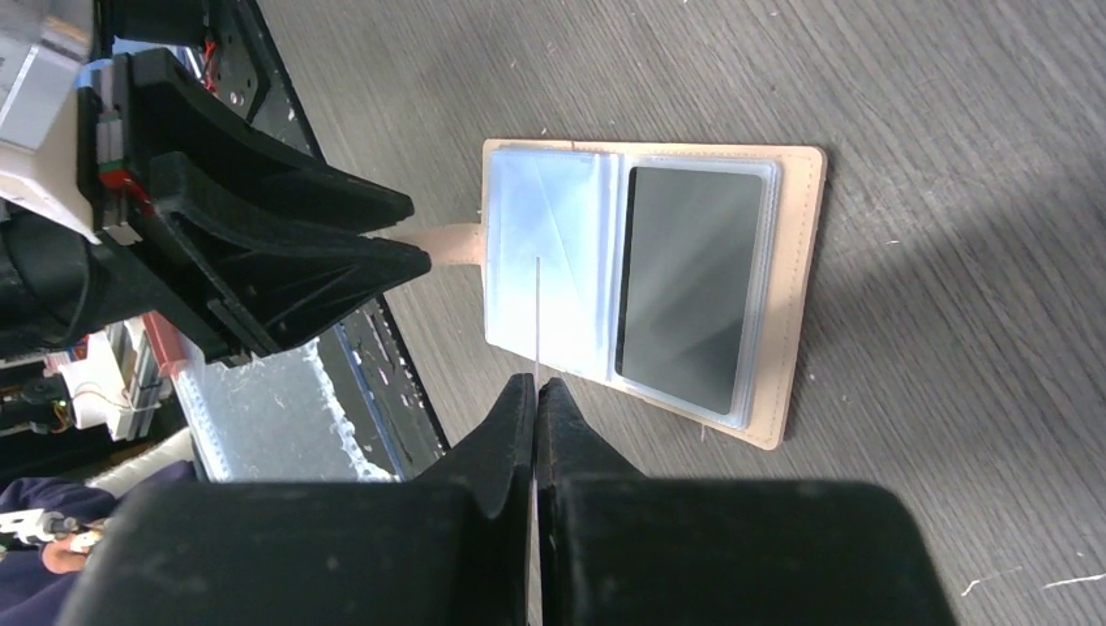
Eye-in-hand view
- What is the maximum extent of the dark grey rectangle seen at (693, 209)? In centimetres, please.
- approx. 8.5 cm
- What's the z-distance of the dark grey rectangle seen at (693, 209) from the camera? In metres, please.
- approx. 0.201 m
